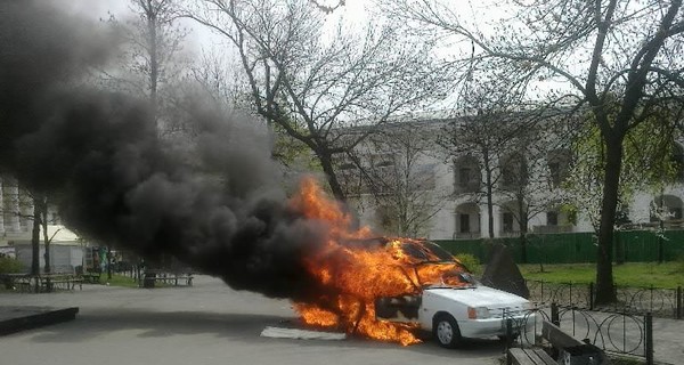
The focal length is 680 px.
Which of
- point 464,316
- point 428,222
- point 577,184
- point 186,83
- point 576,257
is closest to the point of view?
point 464,316

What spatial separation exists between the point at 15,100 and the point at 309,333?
812cm

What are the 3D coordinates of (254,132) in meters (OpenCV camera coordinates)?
(-2.12, -1.20, 16.47)

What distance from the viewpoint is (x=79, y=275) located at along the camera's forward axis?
96.4 ft

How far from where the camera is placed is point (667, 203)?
54.7 metres

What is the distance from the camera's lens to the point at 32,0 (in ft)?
47.9

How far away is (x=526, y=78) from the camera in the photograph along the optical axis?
15.6m

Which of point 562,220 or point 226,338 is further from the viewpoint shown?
point 562,220

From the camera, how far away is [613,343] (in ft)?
36.5

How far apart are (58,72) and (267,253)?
6.19 metres

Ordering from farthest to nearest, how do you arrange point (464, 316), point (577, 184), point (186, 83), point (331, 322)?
point (577, 184)
point (186, 83)
point (331, 322)
point (464, 316)

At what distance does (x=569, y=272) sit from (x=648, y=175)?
49.3 feet

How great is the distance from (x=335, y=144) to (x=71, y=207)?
10.1 m

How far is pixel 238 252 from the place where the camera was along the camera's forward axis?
13.8 meters

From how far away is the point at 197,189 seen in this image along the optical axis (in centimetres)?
1416

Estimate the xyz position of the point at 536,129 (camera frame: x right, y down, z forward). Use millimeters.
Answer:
(4683, -1277, 16328)

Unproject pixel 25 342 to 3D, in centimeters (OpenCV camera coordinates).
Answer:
(-567, 287, 1215)

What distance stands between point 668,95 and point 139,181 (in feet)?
37.9

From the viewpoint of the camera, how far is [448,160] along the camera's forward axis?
1992 centimetres

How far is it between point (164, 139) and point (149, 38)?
28.8 feet

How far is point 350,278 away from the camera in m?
12.5

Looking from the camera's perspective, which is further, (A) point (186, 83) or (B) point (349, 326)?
(A) point (186, 83)

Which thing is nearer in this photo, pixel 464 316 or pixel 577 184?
pixel 464 316
